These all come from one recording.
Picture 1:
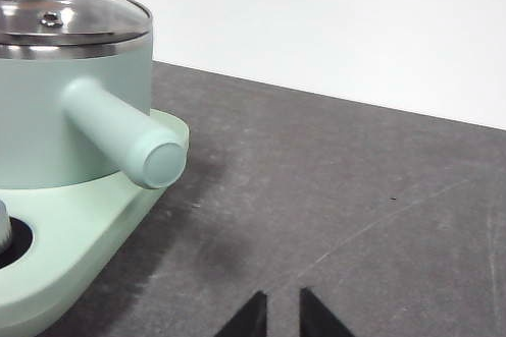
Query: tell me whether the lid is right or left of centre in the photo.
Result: left
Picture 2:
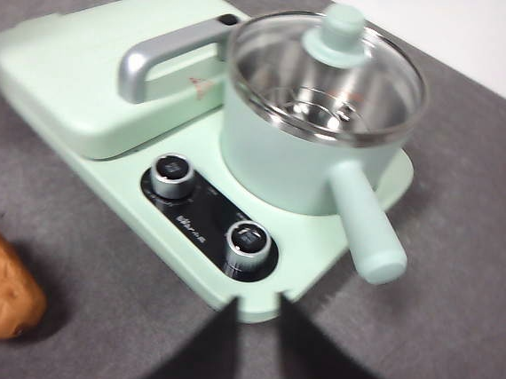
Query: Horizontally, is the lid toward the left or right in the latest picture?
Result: right
